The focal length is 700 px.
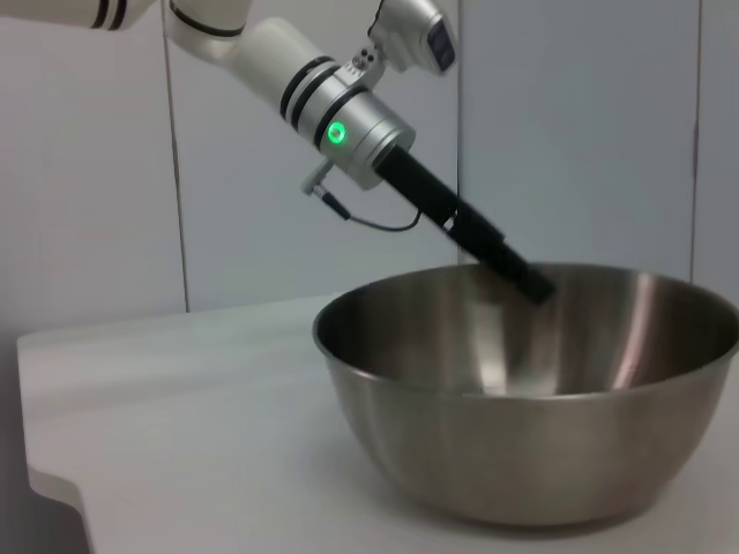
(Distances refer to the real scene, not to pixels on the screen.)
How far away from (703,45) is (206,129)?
54.5 cm

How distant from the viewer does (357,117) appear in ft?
1.631

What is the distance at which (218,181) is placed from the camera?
0.859 meters

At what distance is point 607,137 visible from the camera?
781 mm

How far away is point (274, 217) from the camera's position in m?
0.898

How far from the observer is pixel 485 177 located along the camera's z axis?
38.42 inches

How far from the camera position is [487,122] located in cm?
96.0

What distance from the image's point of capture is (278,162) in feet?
2.924

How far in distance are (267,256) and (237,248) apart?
4.1 cm

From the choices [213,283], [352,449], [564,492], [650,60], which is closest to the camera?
[564,492]

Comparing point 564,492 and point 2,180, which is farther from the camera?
point 2,180

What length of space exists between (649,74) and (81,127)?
610 millimetres

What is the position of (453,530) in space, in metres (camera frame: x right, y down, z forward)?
(0.039, 0.129, 0.361)

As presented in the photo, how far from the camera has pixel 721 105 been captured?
656 mm

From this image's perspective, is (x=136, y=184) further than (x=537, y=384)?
Yes

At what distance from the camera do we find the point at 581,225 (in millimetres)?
831

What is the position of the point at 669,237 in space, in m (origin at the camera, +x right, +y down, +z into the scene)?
(0.300, -0.043, 0.724)

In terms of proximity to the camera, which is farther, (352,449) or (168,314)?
(168,314)

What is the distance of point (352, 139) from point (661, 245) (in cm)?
39.8

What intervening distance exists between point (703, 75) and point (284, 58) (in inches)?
16.12

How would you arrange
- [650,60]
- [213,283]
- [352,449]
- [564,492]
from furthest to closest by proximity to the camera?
[213,283] → [650,60] → [352,449] → [564,492]

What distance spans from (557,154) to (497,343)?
16.47 inches

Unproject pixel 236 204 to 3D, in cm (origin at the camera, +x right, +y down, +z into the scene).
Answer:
(-17.6, -9.2, 87.3)
